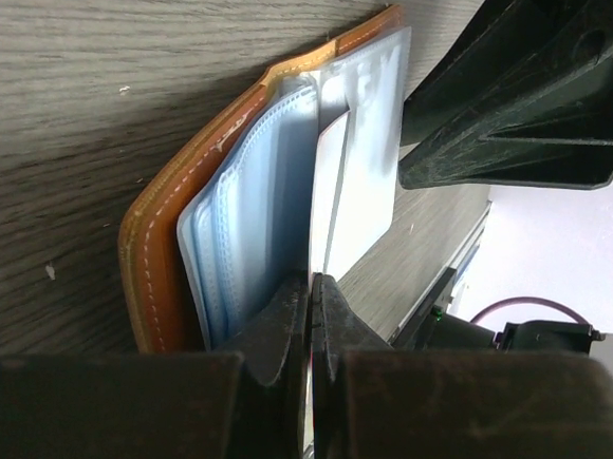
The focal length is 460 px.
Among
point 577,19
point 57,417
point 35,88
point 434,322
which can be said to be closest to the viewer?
point 57,417

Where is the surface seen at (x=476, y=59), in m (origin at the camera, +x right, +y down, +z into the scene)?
(0.064, -0.064, 0.169)

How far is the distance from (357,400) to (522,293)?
2.380 ft

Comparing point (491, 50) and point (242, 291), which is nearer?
point (242, 291)

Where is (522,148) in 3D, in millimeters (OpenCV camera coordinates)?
(83, -31, 172)

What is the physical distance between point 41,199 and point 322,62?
87mm

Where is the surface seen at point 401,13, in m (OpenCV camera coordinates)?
(0.037, -0.086, 0.179)

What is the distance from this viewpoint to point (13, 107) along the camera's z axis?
0.232 ft

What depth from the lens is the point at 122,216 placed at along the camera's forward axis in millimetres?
95

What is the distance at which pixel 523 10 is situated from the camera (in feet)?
0.512

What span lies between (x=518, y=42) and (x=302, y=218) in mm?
109

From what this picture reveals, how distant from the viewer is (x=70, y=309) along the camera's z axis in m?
0.091

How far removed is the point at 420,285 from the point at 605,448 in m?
0.376

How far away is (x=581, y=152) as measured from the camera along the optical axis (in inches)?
6.75

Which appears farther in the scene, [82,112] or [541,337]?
[541,337]

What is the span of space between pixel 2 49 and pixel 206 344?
6.9cm

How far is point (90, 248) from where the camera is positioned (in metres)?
0.091

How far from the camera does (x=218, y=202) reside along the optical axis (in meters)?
0.097

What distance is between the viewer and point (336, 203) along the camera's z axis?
0.155 metres

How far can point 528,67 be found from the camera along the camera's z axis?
5.69 inches

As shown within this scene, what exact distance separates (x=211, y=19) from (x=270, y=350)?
0.235 ft

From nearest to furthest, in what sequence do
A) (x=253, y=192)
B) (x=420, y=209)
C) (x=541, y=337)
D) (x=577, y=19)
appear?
(x=253, y=192)
(x=577, y=19)
(x=420, y=209)
(x=541, y=337)

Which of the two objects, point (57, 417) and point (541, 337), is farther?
point (541, 337)
